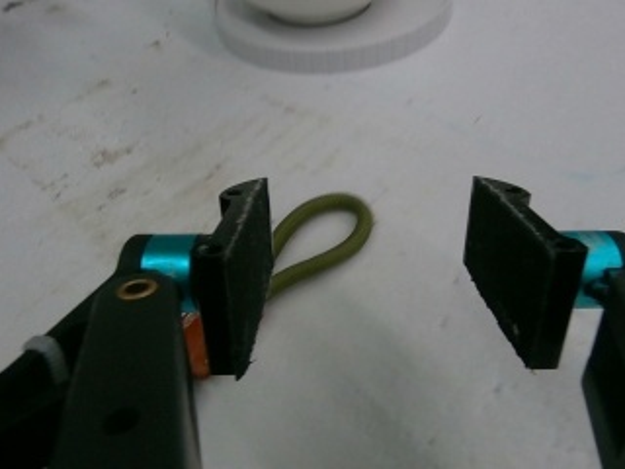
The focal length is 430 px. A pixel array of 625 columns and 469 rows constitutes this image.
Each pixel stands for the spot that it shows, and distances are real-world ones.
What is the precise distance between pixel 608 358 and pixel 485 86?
19.9 cm

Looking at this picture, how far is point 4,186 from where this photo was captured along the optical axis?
227 millimetres

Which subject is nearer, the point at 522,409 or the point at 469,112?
the point at 522,409

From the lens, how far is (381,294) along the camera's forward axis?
162 mm

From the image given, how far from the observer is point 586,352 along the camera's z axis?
13.8 centimetres

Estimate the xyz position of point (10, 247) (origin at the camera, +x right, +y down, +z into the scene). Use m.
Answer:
(-0.137, 0.006, 0.200)

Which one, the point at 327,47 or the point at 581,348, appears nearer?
the point at 581,348

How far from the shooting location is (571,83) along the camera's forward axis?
0.227 meters

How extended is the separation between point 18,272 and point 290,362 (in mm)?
129

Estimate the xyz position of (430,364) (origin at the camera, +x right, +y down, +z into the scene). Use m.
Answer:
(0.041, 0.045, 0.144)

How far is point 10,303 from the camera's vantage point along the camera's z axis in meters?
0.181

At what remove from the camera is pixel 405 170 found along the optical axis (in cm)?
20.0

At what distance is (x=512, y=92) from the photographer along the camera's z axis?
0.227 metres

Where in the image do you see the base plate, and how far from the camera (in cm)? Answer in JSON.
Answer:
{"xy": [333, 45], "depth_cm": 25.1}

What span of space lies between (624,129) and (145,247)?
22.5 cm

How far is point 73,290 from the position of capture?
0.181 metres

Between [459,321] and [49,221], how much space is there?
190 millimetres
